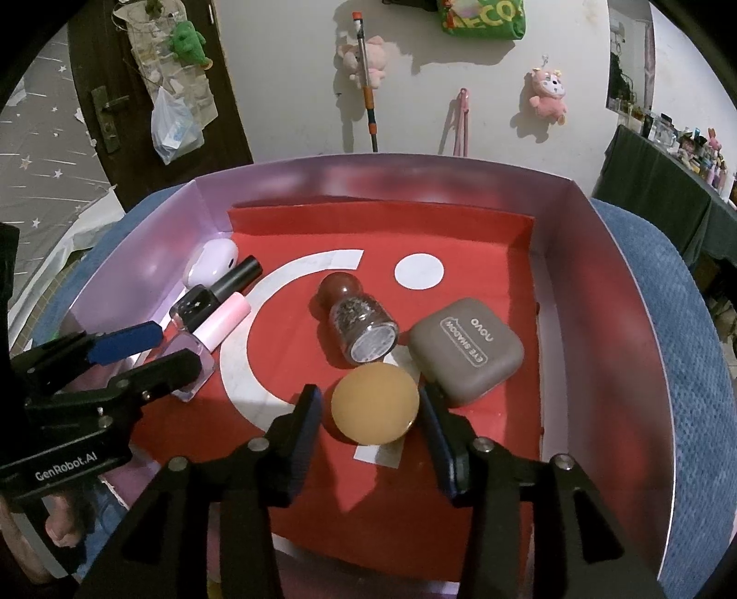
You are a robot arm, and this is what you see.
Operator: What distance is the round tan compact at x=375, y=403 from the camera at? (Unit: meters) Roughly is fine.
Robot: 0.11 m
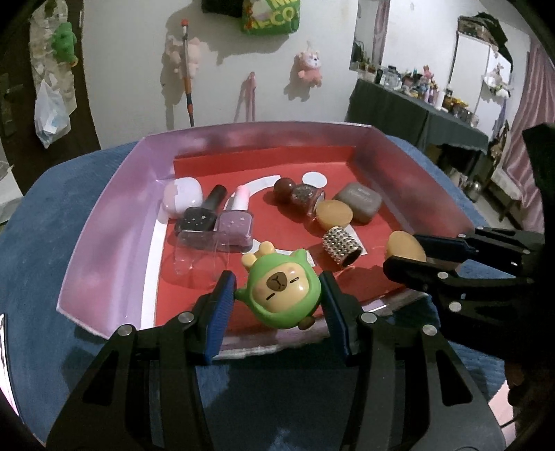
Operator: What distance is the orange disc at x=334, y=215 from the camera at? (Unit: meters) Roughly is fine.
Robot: 0.20 m
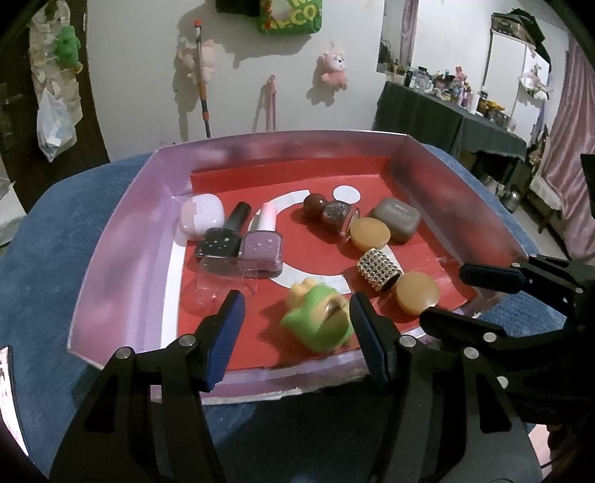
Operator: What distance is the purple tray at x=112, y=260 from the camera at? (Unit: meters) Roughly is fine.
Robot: 0.12 m
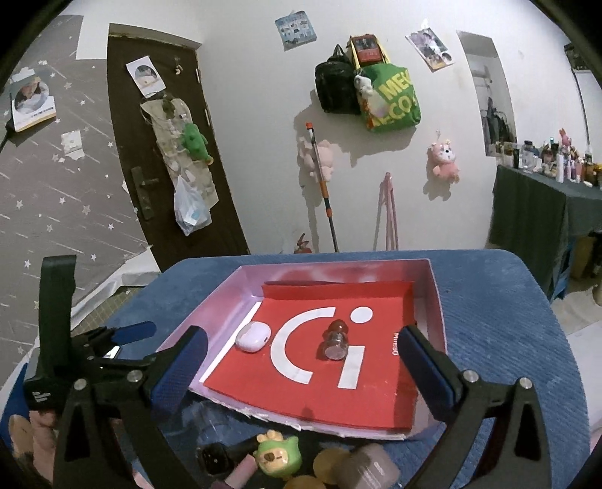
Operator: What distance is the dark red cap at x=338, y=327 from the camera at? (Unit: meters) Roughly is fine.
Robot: 0.28 m
